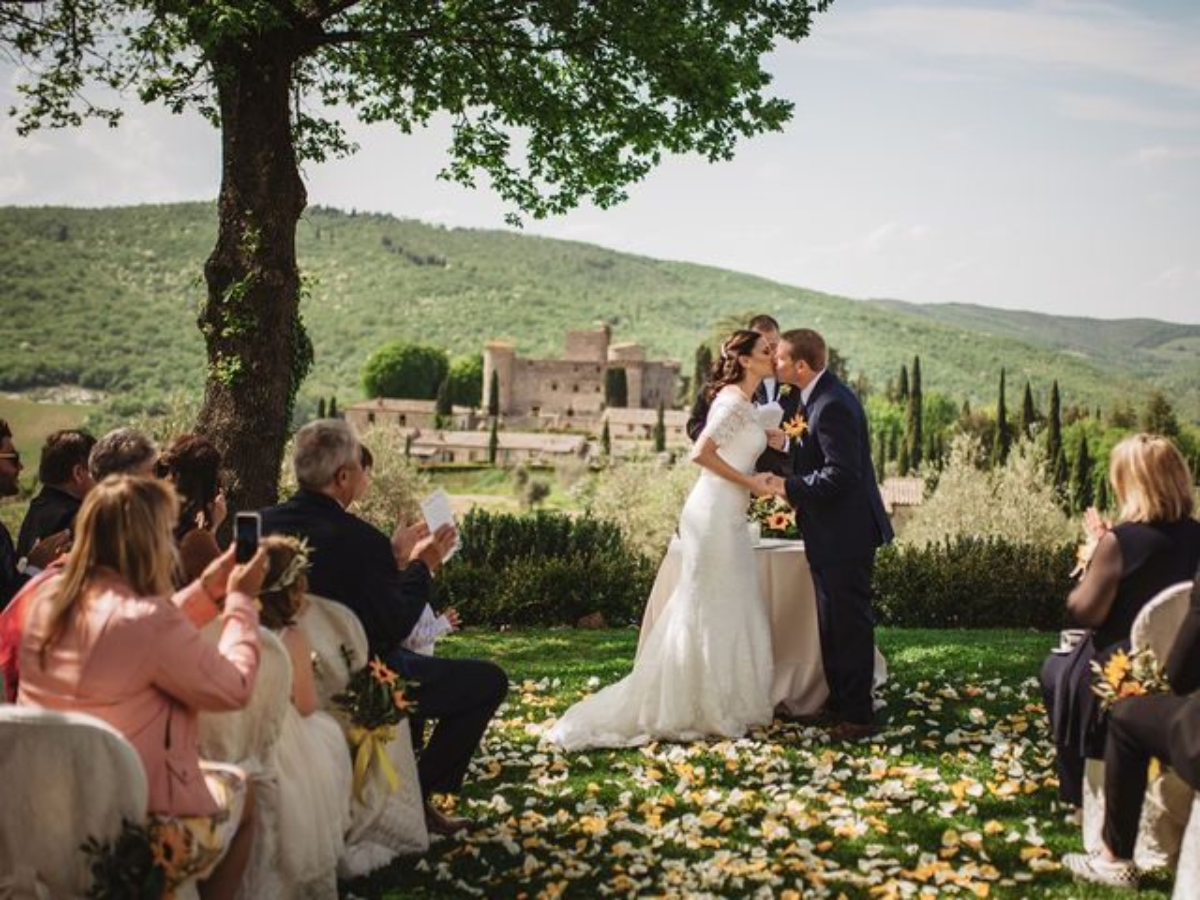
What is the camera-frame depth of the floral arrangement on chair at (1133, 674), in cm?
473.0
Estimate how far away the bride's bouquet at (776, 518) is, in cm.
849.2
